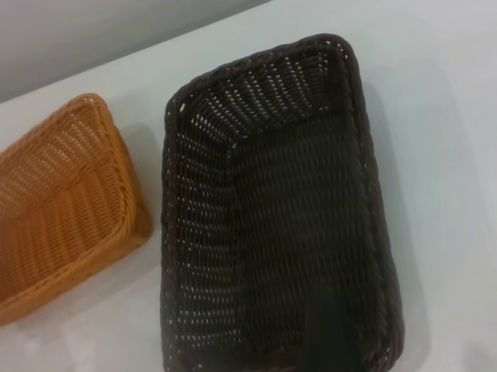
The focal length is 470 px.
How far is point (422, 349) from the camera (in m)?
0.410
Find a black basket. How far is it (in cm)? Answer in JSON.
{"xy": [272, 217], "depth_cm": 50.0}
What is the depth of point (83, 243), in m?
0.577
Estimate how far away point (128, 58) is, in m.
0.696
